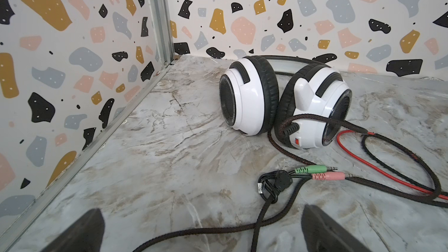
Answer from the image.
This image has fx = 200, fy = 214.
distance, fingertips to the headset at (318, 93) (mm): 181
